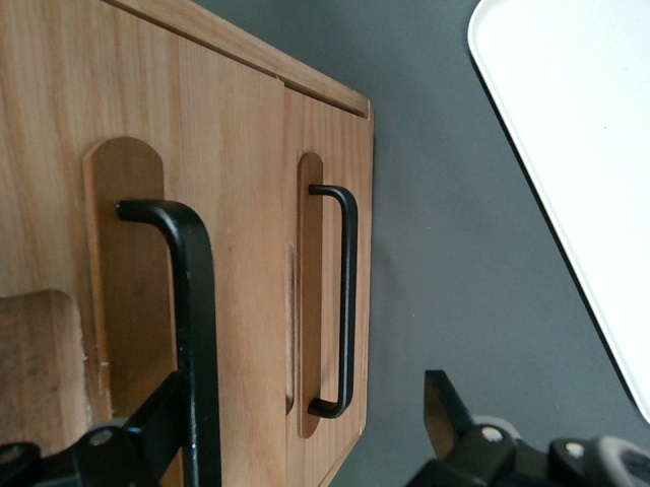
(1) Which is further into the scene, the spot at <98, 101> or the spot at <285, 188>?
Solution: The spot at <285, 188>.
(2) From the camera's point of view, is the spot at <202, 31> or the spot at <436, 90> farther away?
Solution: The spot at <436, 90>.
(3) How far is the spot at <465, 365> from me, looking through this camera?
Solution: 37.5cm.
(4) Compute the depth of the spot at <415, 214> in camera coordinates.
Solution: 37.5cm.
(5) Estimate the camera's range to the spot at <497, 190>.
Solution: 33.9cm.
